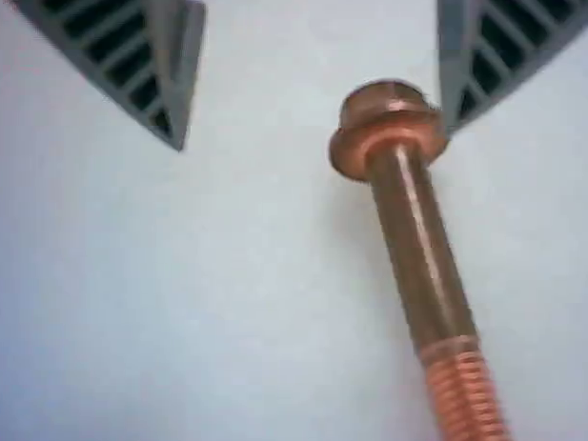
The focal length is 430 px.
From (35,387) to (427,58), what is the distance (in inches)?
10.26

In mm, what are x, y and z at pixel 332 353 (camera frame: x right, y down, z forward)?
(19, 68, 220)

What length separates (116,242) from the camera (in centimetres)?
19.4

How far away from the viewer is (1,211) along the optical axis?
0.621 feet

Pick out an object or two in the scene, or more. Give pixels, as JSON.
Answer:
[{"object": "bolt", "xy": [416, 255]}]

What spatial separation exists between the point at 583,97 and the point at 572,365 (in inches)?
5.39

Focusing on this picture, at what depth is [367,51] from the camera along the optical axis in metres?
0.154

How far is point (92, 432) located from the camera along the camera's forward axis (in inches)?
10.16

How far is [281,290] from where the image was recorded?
20.2 centimetres

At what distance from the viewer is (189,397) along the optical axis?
0.238m

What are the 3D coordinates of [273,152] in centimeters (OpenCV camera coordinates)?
(-0.8, -2.7, 17.2)

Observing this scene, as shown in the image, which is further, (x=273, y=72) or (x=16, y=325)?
(x=16, y=325)

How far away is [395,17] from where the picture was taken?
148 millimetres

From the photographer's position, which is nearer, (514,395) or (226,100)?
(226,100)

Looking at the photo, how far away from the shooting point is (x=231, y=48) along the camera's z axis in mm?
154

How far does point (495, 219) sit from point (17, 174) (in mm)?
201

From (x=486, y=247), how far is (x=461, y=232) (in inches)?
0.53

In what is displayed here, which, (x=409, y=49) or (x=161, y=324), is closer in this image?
(x=409, y=49)
